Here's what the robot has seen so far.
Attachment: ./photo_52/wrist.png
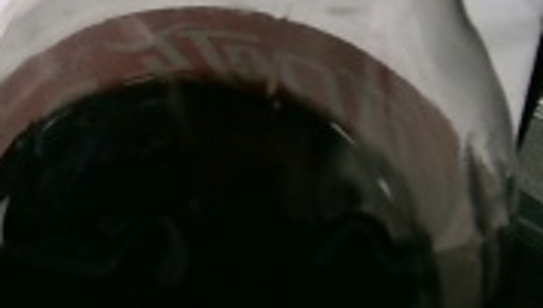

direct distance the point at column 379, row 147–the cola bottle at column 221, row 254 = 18 millimeters
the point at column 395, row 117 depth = 67 millimeters
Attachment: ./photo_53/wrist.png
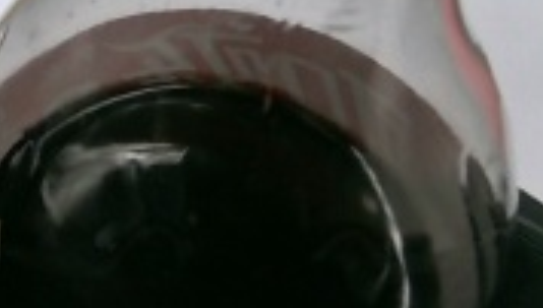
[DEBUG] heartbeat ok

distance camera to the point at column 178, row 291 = 64 millimeters
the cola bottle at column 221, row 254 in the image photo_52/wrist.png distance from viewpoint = 65 millimeters
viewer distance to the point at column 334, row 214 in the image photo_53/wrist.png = 66 millimeters
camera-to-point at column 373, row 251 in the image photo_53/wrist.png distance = 68 millimeters
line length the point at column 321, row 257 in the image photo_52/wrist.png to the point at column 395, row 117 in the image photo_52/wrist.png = 15 millimeters
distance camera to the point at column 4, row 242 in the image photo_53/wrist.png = 67 millimeters
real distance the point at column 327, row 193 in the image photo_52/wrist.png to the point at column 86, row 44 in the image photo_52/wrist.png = 28 millimeters
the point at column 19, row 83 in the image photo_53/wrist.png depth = 67 millimeters
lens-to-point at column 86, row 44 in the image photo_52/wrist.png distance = 65 millimeters
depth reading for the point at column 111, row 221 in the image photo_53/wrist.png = 63 millimeters
